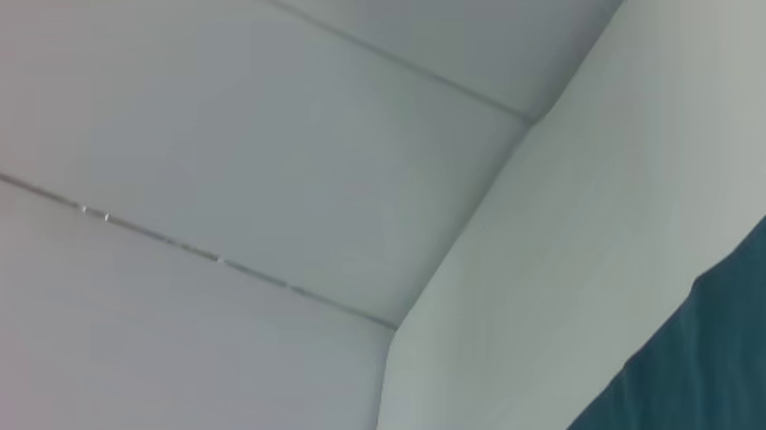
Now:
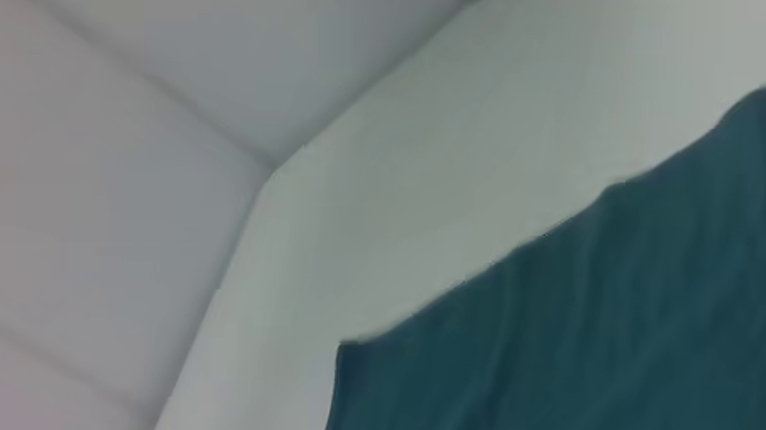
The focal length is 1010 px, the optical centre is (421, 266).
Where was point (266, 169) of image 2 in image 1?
[387, 333]
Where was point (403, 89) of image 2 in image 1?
[490, 226]
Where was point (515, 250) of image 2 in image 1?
[628, 360]
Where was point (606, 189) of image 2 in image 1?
[695, 282]
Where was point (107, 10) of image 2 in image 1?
[210, 233]
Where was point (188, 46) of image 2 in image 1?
[287, 243]
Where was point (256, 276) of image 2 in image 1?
out of view
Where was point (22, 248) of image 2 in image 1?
out of view
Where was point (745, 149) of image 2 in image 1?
out of view
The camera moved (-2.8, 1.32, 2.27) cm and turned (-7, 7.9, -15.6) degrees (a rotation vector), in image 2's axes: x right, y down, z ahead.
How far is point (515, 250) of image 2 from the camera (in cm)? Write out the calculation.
Match in image 1: (628, 360)
Lens distortion: small
With the camera's turn undone = (628, 360) rotated by (7, -7.9, 15.6) degrees = (471, 269)
Shift in x = 471 - 515 = -44 px
Pixels from centre = 471 - 421 = 50 px
Depth = (focal length × move right - pixels from centre × move ahead) / shift = (1010 × (-2.8) - 50 × 2.27) / (-44) = (-2828 - 113.5) / (-44) = -2941.5 / (-44) = 66.9 cm
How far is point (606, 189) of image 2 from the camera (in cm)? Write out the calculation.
Match in image 1: (695, 282)
Lens distortion: small
With the camera's turn undone = (695, 282) rotated by (7, -7.9, 15.6) degrees = (554, 214)
Shift in x = 554 - 606 = -52 px
Pixels from centre = 554 - 421 = 133 px
Depth = (focal length × move right - pixels from centre × move ahead) / shift = (1010 × (-2.8) - 133 × 2.27) / (-52) = (-2828 - 301.91) / (-52) = -3129.91 / (-52) = 60.2 cm
